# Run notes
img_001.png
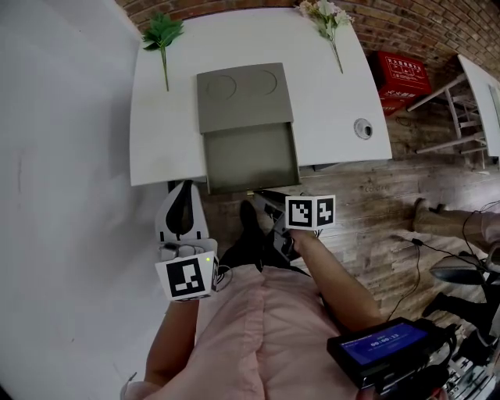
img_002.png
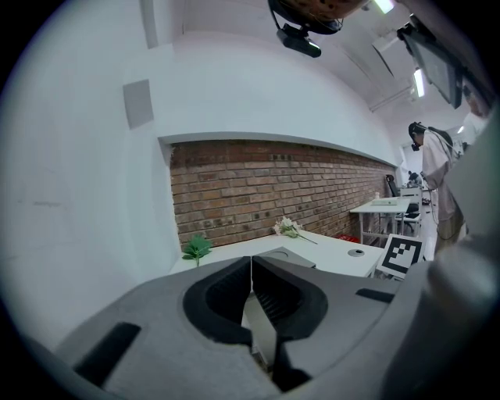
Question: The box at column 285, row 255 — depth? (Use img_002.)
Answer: 382 mm.

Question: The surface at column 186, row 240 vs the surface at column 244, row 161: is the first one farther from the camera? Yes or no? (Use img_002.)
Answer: No.

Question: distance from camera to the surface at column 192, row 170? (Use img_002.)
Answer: 679 mm.

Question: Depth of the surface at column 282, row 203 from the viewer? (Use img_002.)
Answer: 846 mm.

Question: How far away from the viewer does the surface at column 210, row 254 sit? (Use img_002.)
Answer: 580 mm.

